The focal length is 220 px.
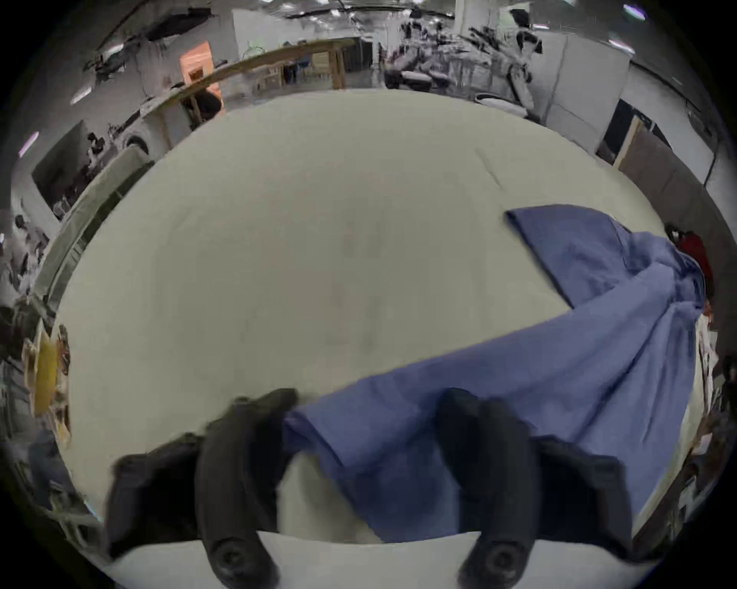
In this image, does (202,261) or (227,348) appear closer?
(227,348)

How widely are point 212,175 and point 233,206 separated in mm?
140

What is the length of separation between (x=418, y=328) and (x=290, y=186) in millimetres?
186

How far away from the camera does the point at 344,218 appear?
167 millimetres

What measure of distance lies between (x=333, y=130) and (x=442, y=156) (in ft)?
0.606

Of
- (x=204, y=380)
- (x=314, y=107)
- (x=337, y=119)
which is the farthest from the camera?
(x=314, y=107)

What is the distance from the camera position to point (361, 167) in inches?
8.32

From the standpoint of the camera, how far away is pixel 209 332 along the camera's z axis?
0.400 ft

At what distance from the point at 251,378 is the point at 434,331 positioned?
10.8 centimetres

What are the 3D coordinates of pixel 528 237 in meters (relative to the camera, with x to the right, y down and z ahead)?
(0.141, -0.050, 0.155)

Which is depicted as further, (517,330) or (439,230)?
(439,230)

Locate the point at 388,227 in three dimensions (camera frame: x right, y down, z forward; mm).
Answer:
(15, -51, 161)

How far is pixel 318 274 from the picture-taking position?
0.140m

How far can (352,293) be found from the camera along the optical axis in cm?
13.3

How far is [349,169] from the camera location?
21.0 centimetres

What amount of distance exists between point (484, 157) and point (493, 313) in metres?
0.245

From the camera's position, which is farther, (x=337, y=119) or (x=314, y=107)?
(x=314, y=107)

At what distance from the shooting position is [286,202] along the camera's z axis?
183 mm

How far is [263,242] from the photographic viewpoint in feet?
0.519

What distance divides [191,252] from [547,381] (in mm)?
323

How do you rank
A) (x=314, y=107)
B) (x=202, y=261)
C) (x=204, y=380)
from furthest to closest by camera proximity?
(x=314, y=107) → (x=202, y=261) → (x=204, y=380)

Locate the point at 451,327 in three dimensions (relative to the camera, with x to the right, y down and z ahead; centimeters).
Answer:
(4.8, 1.9, 11.9)

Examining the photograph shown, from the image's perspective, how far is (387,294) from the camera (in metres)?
0.131
